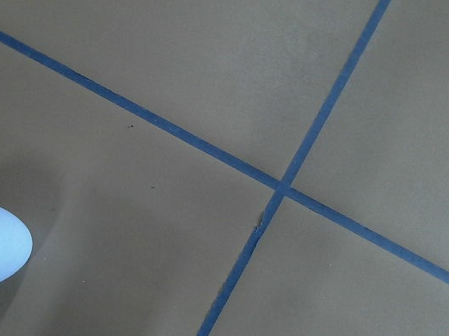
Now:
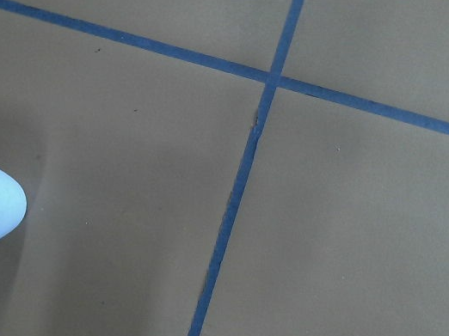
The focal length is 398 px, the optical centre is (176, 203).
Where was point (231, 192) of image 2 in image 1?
[224, 283]
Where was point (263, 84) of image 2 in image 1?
[273, 190]
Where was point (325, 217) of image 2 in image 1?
[306, 325]
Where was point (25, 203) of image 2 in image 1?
[30, 249]
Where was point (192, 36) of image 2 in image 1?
[218, 133]
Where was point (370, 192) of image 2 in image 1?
[350, 311]
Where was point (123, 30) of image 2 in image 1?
[157, 114]
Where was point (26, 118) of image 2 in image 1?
[51, 171]
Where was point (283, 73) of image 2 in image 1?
[292, 185]
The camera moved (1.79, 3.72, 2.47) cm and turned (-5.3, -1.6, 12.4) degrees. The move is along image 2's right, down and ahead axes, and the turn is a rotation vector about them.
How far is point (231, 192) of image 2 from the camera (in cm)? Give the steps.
Match in image 1: (224, 283)
Lens distortion: small
Without the rotation = (224, 283) rotated by (5.3, 1.6, -12.4) degrees = (247, 233)
Disparity in y = 233 − 192 = 41 px
Pixels from centre = 233 − 203 = 30 px
Depth = (focal length × move down − pixels from centre × move ahead) ÷ disparity = (398 × 3.72 − 30 × 2.47) ÷ 41 = (1480.56 − 74.1) ÷ 41 = 1406.46 ÷ 41 = 34.3 cm
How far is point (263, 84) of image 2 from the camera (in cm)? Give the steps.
Match in image 1: (273, 190)
Lens distortion: small
Without the rotation = (273, 190) rotated by (5.3, 1.6, -12.4) degrees = (277, 131)
Disparity in y = 131 − 84 = 47 px
Pixels from centre = 131 − 203 = -72 px
Depth = (focal length × move down − pixels from centre × move ahead) ÷ disparity = (398 × 3.72 − (-72) × 2.47) ÷ 47 = (1480.56 − (-177.84)) ÷ 47 = 1658.4 ÷ 47 = 35.3 cm
